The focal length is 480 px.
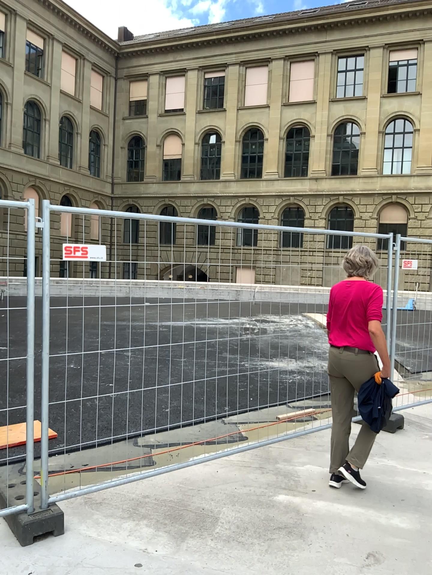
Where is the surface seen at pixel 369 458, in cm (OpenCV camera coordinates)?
(128, 146, 406)

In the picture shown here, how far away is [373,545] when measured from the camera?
278cm

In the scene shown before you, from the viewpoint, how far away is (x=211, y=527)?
2.95m

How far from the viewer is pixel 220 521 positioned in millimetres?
3025

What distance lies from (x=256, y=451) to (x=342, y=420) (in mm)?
996

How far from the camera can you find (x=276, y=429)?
185 inches

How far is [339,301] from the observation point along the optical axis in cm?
345

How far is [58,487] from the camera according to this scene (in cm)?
341

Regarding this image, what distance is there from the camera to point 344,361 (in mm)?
3383

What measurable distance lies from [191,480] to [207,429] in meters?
1.05

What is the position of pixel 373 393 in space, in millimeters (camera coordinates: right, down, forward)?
(1129, 774, 3465)

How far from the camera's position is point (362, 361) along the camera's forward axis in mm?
3391

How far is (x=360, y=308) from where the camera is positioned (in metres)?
3.42

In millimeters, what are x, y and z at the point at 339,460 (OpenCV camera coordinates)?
(896, 1276, 3506)

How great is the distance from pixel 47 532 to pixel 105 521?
35cm

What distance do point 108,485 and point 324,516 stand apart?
1517 mm
